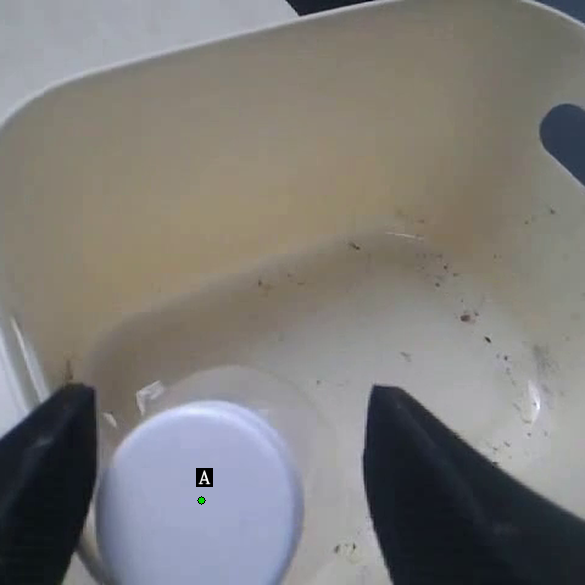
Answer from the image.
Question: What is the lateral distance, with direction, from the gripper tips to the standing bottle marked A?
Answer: Left by 0.006 metres.

